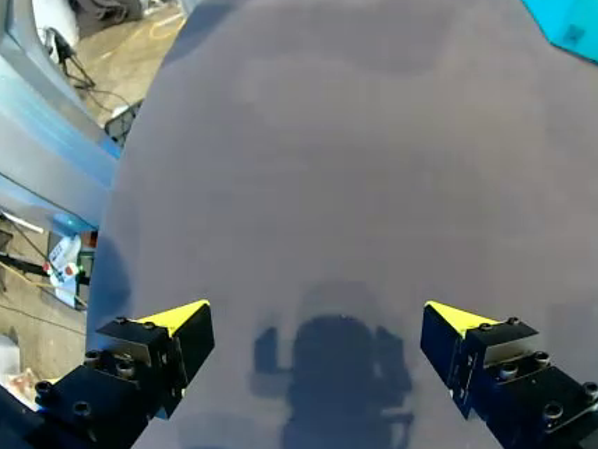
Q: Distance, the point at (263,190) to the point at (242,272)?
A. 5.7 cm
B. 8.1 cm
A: B.
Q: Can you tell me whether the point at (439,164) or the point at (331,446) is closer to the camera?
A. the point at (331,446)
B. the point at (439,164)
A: A.
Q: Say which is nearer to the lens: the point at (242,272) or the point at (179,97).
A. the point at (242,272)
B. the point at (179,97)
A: A.
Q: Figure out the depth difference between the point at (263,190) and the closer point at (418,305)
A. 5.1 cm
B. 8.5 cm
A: A.
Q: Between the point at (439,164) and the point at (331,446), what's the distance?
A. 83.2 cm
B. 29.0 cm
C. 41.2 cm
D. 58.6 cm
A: B.
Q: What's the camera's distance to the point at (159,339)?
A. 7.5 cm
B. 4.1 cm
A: A.
